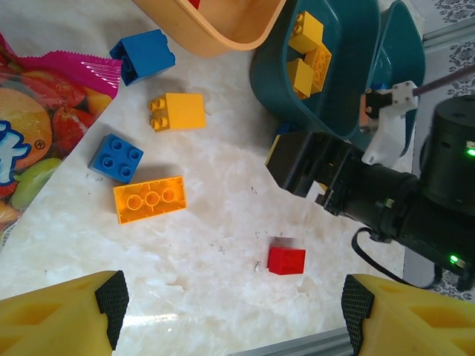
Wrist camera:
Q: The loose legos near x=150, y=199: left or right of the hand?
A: left
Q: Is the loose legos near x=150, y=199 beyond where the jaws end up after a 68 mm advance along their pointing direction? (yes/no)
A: yes
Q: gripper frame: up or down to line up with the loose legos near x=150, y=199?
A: down
